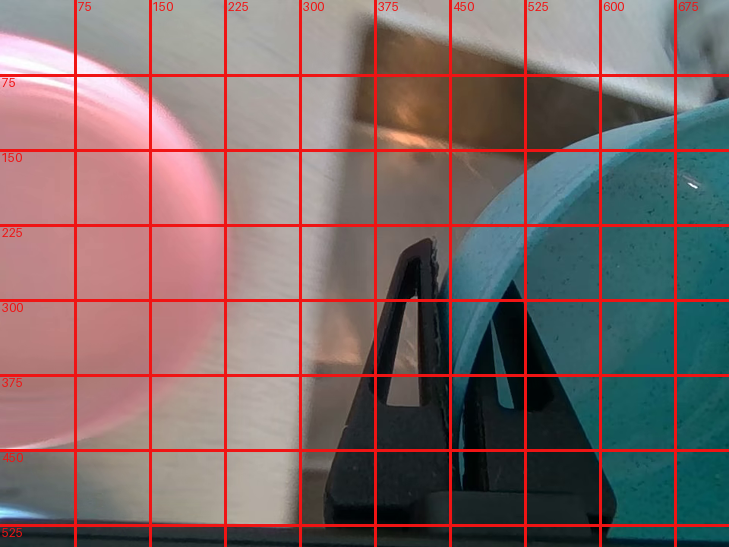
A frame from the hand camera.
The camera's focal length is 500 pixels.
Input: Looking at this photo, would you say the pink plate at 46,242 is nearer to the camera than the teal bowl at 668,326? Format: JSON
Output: {"result": false}
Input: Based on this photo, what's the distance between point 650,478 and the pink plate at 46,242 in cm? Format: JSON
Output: {"result_cm": 30.6}
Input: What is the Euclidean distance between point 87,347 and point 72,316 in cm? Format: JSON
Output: {"result_cm": 1.9}
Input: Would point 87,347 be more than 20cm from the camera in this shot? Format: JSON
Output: {"result": true}
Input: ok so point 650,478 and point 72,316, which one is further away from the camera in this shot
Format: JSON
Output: {"result": "point 72,316"}
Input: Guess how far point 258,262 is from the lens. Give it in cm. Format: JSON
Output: {"result_cm": 31.2}
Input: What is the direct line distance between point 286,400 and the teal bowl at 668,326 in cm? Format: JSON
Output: {"result_cm": 22.9}
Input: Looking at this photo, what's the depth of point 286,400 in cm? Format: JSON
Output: {"result_cm": 31.6}
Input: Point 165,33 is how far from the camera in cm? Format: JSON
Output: {"result_cm": 30.1}
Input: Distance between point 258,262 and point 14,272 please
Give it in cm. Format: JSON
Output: {"result_cm": 12.7}
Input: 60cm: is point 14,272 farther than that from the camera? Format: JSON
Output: {"result": false}
